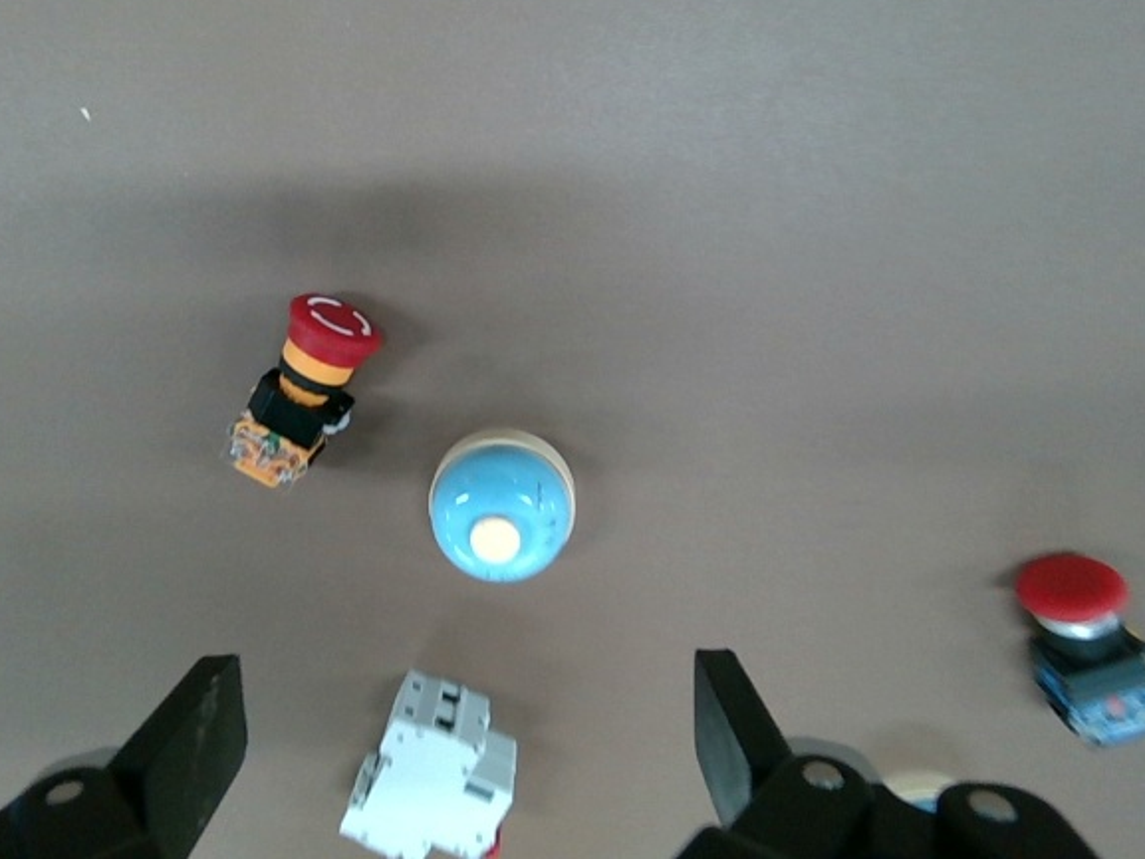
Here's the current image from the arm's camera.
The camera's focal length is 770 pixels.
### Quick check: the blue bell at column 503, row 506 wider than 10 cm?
nope

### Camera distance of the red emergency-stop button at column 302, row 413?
30.9 cm

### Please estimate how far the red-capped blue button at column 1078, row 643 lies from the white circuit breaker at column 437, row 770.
28.0 cm

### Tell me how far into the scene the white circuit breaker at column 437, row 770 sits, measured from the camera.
34.8 cm

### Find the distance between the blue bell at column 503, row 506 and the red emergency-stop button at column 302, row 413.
8.9 cm

